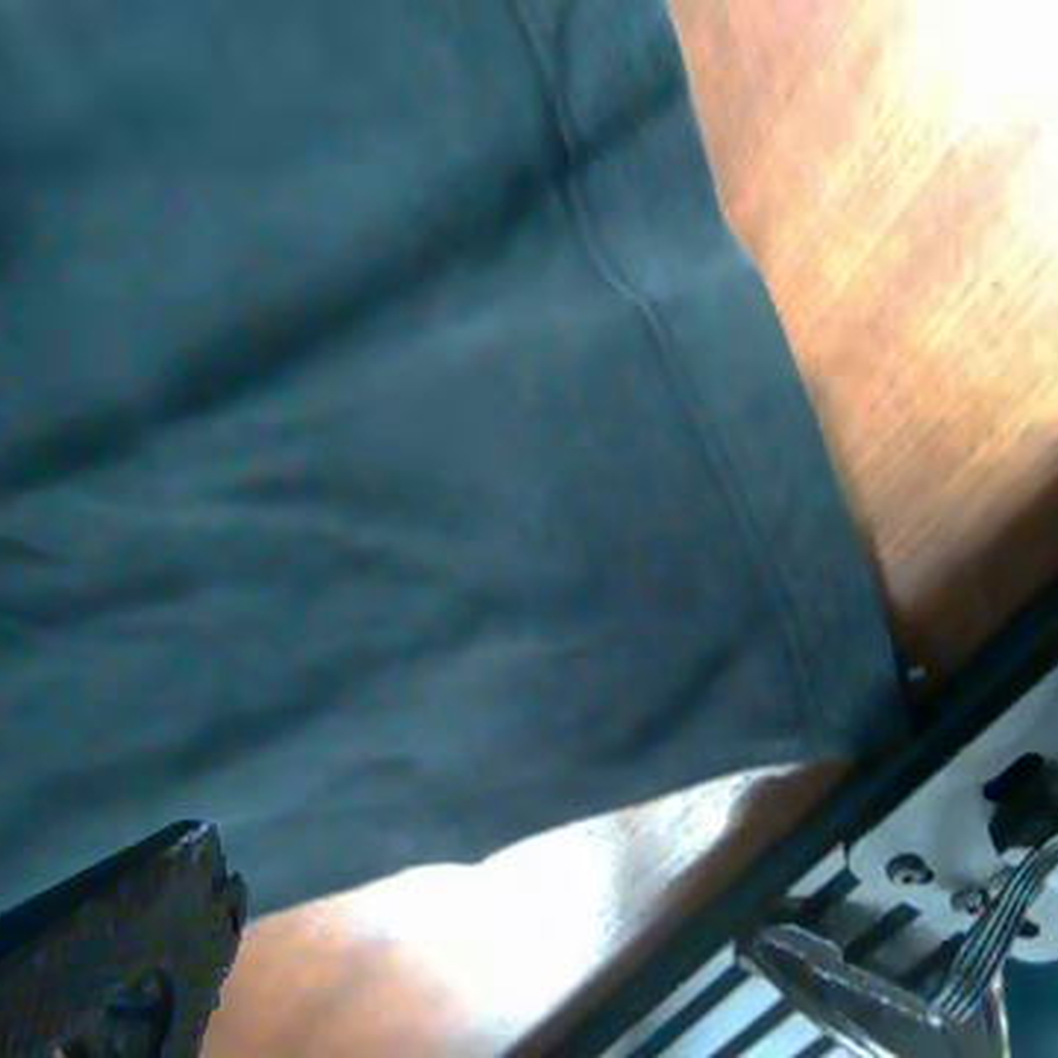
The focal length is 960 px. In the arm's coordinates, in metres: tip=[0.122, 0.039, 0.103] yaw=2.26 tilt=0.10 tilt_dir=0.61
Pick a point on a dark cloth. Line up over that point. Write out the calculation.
Dark cloth: pixel (301, 527)
Spot straight below the gripper: (681, 413)
Error right in the picture: about -0.083 m
Error up in the picture: about -0.027 m
Picture right, in the arm's axes = (cos(yaw), sin(yaw)) = (cos(2.26), sin(2.26)) = (-0.636, 0.772)
Picture up, in the arm's axes = (-sin(yaw), cos(yaw)) = (-0.772, -0.636)
Move = error right * picture right + error up * picture up = -0.083 * (-0.636, 0.772) + (-0.027) * (-0.772, -0.636) = (0.074, -0.047) m
Target = tip + move = (0.122, 0.039) + (0.074, -0.047) = (0.196, -0.008) m
Distance to move = sqrt(0.074^2 + (-0.047)^2) = 0.088 m
Lined up before the move (within 0.02 m)? 0.088 >= 0.02, so no
